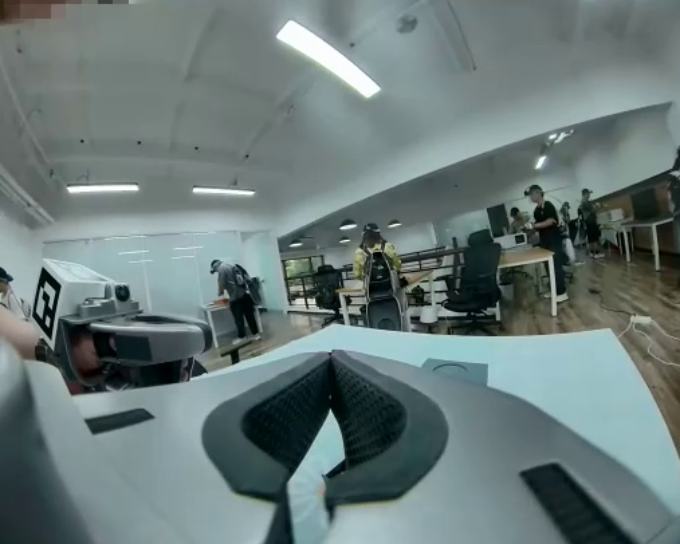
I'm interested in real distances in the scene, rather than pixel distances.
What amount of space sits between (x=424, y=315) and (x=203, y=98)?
425.9 centimetres

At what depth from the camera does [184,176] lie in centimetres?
355.8

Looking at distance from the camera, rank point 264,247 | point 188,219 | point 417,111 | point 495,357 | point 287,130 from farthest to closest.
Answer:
point 264,247 → point 188,219 → point 287,130 → point 417,111 → point 495,357

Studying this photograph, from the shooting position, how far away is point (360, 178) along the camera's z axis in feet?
11.419

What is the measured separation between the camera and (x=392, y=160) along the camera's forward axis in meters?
2.996

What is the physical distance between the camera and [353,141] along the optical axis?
3.374 metres

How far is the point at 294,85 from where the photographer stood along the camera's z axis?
214.3 cm

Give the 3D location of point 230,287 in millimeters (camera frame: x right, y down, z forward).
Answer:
(-1921, 297, 3290)

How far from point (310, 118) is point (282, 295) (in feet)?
14.301

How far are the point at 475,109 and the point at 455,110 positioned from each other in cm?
29.3

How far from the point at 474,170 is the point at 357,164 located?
12.725 feet

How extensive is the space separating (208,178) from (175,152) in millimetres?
1177

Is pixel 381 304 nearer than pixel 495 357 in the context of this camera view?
No

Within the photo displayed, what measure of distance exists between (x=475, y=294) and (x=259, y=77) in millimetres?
3760

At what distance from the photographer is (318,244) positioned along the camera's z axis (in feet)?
20.880

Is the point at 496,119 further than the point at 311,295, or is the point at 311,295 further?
the point at 311,295

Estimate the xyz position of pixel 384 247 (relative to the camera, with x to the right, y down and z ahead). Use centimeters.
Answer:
(44.5, -24.6, 199.8)

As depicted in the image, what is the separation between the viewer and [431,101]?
2.318 meters

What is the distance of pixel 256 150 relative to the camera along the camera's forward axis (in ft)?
11.643

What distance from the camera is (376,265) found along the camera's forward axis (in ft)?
6.176

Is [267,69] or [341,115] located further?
[341,115]

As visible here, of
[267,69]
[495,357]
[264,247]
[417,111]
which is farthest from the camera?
[264,247]

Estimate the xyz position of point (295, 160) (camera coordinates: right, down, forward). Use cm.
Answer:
(-103.7, -262.3, 425.9)
